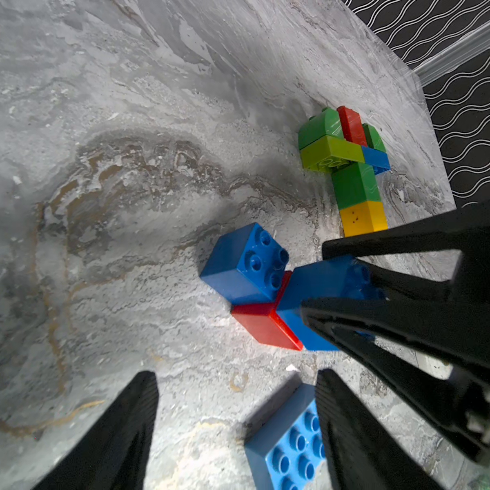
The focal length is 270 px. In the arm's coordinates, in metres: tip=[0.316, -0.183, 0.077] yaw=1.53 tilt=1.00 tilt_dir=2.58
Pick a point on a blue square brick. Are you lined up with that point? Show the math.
Blue square brick: at (246, 262)
Where the gripper would land if lowered vertically: (162, 371)
Error right in the image ~ 0.026 m
Error up in the image ~ 0.050 m
Image right, in the arm's axes = (cos(yaw), sin(yaw)) = (cos(1.53), sin(1.53)) = (0.041, 0.999)
Image up, in the arm's axes = (-sin(yaw), cos(yaw)) = (-0.999, 0.041)
Move = error right * image right + error up * image up = 0.026 * (0.041, 0.999) + 0.050 * (-0.999, 0.041) = (-0.049, 0.028) m
Target = tip + move = (0.316, -0.183) + (-0.049, 0.028) = (0.267, -0.155) m
Distance to move = sqrt((-0.049)**2 + 0.028**2) = 0.056 m
Lined up (within 0.02 m)? 0.056 >= 0.02, so no
